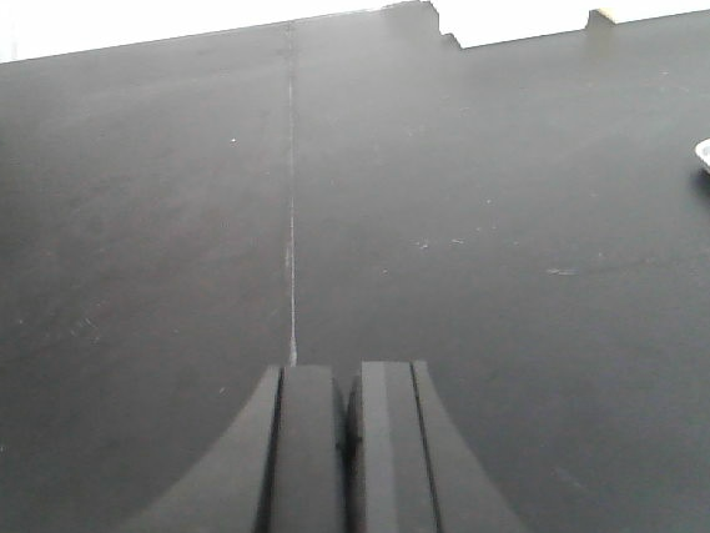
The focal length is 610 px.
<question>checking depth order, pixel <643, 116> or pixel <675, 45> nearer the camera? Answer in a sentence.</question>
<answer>Pixel <643, 116> is nearer the lens.</answer>
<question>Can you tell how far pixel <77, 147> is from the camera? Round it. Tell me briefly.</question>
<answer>Maybe 55 cm.</answer>
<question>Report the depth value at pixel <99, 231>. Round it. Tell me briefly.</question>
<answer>Looks like 43 cm.</answer>
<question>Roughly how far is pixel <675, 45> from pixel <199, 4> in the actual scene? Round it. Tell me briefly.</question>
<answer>About 56 cm.</answer>
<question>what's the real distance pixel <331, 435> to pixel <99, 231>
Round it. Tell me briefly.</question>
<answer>Close to 38 cm.</answer>
